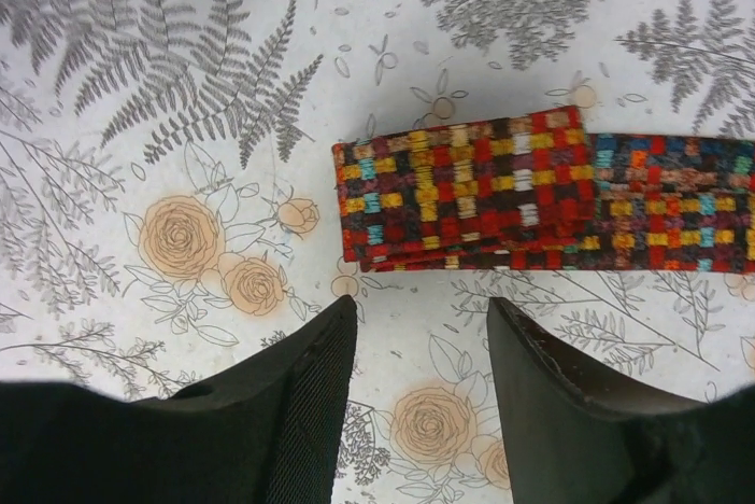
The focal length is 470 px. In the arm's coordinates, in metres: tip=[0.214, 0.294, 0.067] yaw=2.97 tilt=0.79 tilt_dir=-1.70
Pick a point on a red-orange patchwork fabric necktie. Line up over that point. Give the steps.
Red-orange patchwork fabric necktie: pixel (507, 192)
Where the gripper would land: (429, 279)
Gap right in the picture ~ 0.029 m
Gap up in the picture ~ 0.038 m
Picture right, in the arm's axes = (cos(yaw), sin(yaw)) = (cos(2.97), sin(2.97)) = (-0.985, 0.171)
Picture up, in the arm's axes = (-sin(yaw), cos(yaw)) = (-0.171, -0.985)
Move = gap right * picture right + gap up * picture up = 0.029 * (-0.985, 0.171) + 0.038 * (-0.171, -0.985) = (-0.035, -0.032) m
New position = tip + move = (0.214, 0.294) + (-0.035, -0.032) = (0.179, 0.262) m
Length of the move = sqrt((-0.035)**2 + (-0.032)**2) = 0.047 m
Lined up before moving (within 0.02 m)? 0.047 >= 0.02, so no
